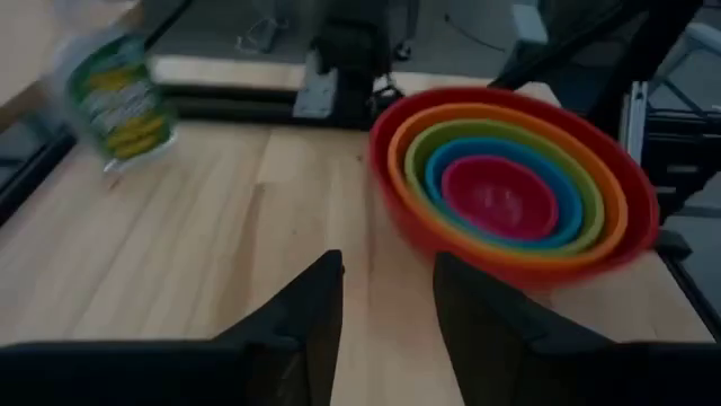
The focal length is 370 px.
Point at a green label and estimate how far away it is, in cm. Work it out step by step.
Location: (116, 99)
Opposite edges: (98, 51), (140, 153)
Size in the image = √((140 − 98)² + (153 − 51)²) = 110 px
Physical size ≈ 11.9 cm
Depth = focal length × physical size ÷ size in the image = 370 × 11.9 ÷ 110 = 40.0 cm
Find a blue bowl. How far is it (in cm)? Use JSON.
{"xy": [464, 147], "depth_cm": 39.6}
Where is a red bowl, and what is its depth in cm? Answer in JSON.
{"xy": [642, 230], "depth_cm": 30.3}
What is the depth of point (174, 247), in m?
0.379
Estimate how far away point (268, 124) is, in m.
0.538
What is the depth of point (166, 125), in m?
0.461
